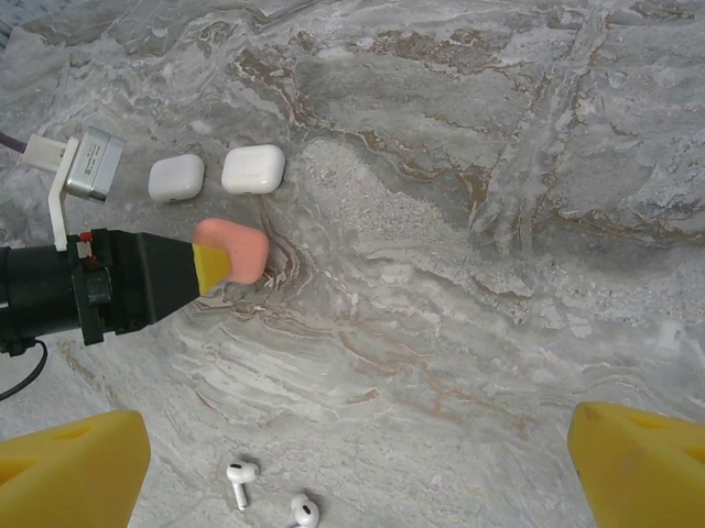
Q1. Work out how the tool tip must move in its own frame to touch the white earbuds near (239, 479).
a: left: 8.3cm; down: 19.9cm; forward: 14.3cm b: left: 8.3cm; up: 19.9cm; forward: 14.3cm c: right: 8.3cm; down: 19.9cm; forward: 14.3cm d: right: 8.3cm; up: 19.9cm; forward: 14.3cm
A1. a

